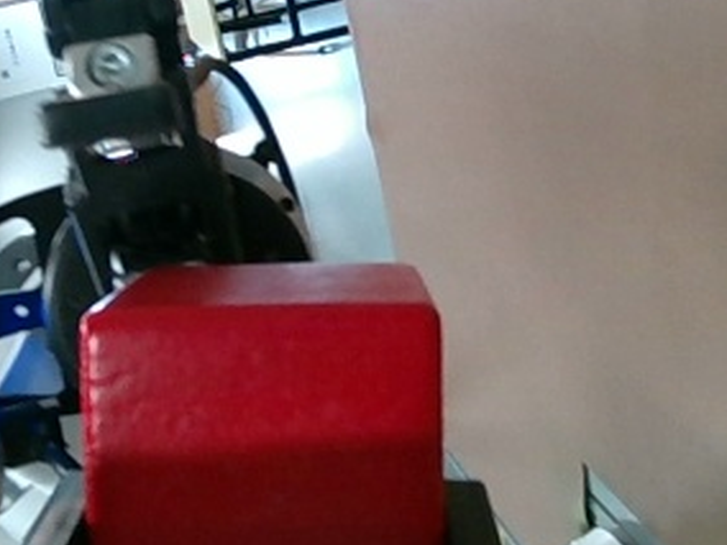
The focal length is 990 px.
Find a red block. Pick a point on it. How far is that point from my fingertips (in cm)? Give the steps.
Where the fingertips would meet: pixel (281, 531), depth ~ 16.4 cm
Red block: pixel (264, 397), depth ~ 13.5 cm
Forward = object depth - fingertip depth = 13.5 - 16.4 = -2.9 cm
Right of the fingertips ~ 0.0 cm
Down from the fingertips ~ -2.9 cm
Distance = sqrt(forward**2 + right**2 + down**2) = sqrt((-2.9)**2 + 0.0**2 + (-2.9)**2) = 4.1 cm
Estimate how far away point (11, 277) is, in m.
0.283
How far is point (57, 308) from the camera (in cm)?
24.4
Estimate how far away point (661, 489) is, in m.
0.816
